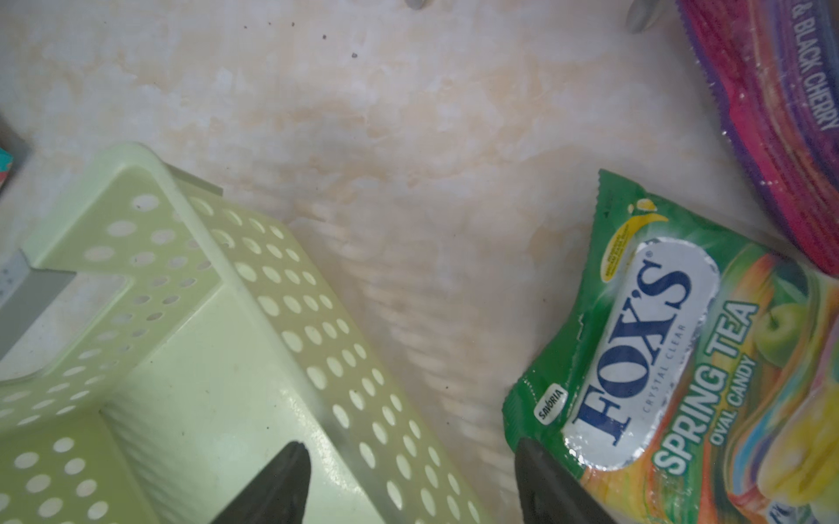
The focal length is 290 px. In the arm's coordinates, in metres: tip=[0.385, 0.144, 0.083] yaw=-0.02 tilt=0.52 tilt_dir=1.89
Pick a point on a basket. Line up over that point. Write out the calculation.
Basket: at (223, 363)
Spot straight below the gripper: (440, 379)
Gap right in the image ≈ -0.140 m
Gap up in the image ≈ 0.002 m
Image right, in the arm's axes = (cos(yaw), sin(yaw)) = (cos(-0.02), sin(-0.02)) = (1.000, -0.020)
Image up, in the arm's axes = (-sin(yaw), cos(yaw)) = (0.020, 1.000)
Move = gap right × image right + gap up × image up = -0.140 × (1.000, -0.020) + 0.002 × (0.020, 1.000) = (-0.140, 0.005) m
Goal = tip + move = (0.385, 0.144) + (-0.140, 0.005) = (0.245, 0.149) m
Length of the move = √((-0.140)² + 0.005²) = 0.140 m
Lined up before the move (within 0.02 m)? 0.140 ≥ 0.02, so no
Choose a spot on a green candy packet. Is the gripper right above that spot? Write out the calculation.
Green candy packet: at (677, 395)
Spot straight below the gripper: (440, 379)
Gap right in the image ≈ 0.107 m
Gap up in the image ≈ 0.004 m
Image right, in the arm's axes = (cos(yaw), sin(yaw)) = (cos(-0.02), sin(-0.02)) = (1.000, -0.020)
Image up, in the arm's axes = (-sin(yaw), cos(yaw)) = (0.020, 1.000)
Move = gap right × image right + gap up × image up = 0.107 × (1.000, -0.020) + 0.004 × (0.020, 1.000) = (0.107, 0.002) m
Goal = tip + move = (0.385, 0.144) + (0.107, 0.002) = (0.492, 0.146) m
Length of the move = √(0.107² + 0.002²) = 0.107 m
Lined up (within 0.02 m)? 0.107 ≥ 0.02, so no
